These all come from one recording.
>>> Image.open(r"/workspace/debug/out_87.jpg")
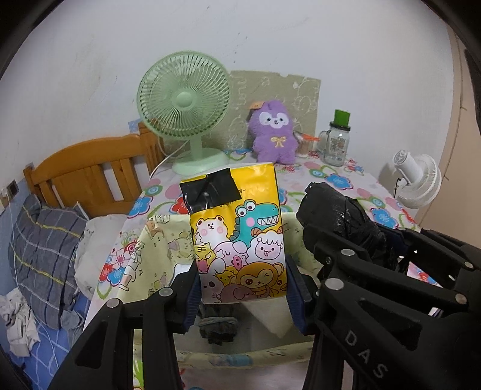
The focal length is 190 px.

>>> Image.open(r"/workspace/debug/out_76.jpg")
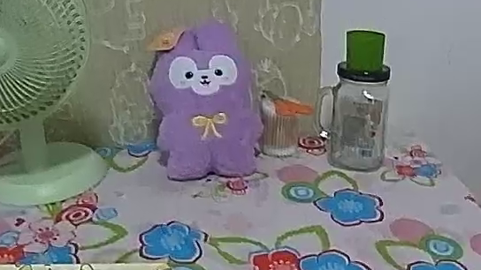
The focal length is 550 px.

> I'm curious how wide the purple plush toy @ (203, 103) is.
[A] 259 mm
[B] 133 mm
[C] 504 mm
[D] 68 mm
B
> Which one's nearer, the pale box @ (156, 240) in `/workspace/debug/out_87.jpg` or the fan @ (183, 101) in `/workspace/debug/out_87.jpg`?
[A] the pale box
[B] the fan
A
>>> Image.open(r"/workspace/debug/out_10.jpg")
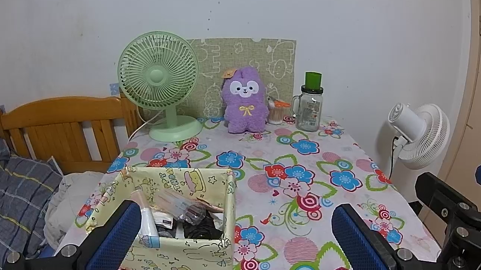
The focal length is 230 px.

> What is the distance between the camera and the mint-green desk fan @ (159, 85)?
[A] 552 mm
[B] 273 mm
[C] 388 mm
A
